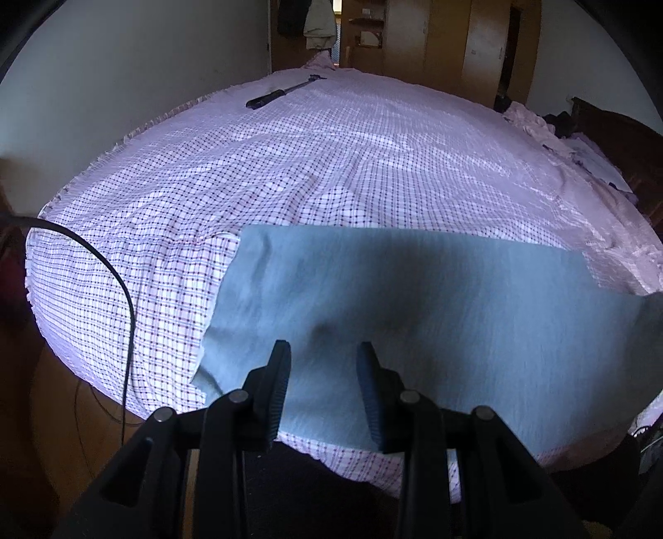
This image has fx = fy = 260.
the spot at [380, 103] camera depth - 503 millimeters
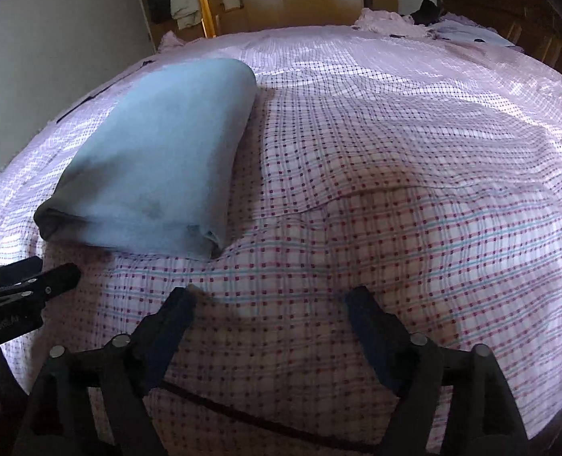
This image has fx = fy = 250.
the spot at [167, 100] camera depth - 160 millimeters
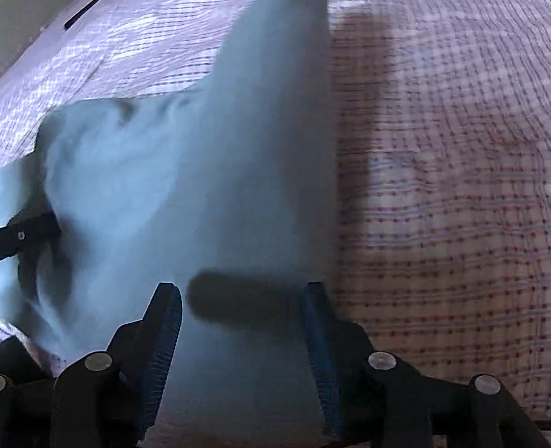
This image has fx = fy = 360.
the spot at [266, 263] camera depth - 123 millimeters
